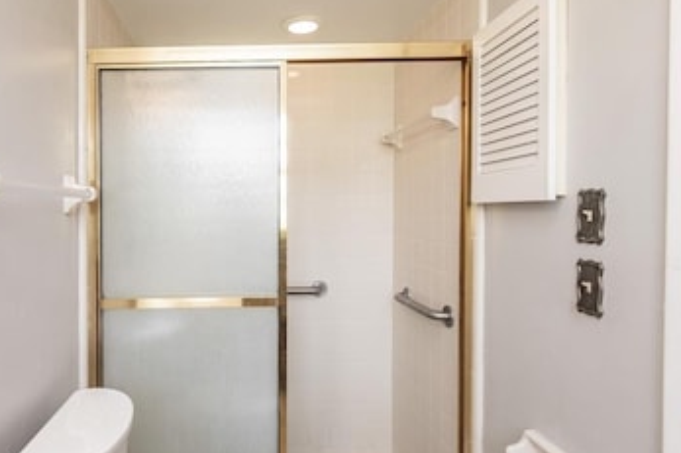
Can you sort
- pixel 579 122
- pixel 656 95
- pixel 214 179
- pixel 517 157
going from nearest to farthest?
pixel 656 95 < pixel 579 122 < pixel 517 157 < pixel 214 179

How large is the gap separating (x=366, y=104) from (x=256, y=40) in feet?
2.25

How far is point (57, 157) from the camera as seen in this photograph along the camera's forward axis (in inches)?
54.4

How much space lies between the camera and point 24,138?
1155 millimetres

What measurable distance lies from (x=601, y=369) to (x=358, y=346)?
1.65 meters

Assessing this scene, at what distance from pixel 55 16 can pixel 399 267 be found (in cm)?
190

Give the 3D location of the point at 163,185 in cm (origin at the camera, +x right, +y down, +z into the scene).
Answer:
(-65, -15, 166)

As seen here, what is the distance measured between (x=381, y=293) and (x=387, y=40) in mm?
1335

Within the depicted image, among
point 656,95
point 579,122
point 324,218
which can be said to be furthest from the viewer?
point 324,218

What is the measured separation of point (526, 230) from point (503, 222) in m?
0.15

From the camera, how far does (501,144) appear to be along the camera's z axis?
4.88 ft

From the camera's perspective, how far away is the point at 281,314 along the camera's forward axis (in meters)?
1.71

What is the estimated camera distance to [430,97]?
82.6 inches

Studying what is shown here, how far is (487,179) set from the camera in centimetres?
156

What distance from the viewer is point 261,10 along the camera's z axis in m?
2.06

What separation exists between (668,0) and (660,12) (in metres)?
0.02

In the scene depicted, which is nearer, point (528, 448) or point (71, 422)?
point (71, 422)

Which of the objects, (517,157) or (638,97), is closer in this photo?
(638,97)

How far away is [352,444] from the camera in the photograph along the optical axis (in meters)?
2.66

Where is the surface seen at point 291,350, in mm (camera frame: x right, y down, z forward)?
(-291, 681, 2646)

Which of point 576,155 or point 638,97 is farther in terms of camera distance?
point 576,155

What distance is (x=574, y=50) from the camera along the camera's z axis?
1.21 metres

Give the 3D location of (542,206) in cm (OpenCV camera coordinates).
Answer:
(53, -6, 136)
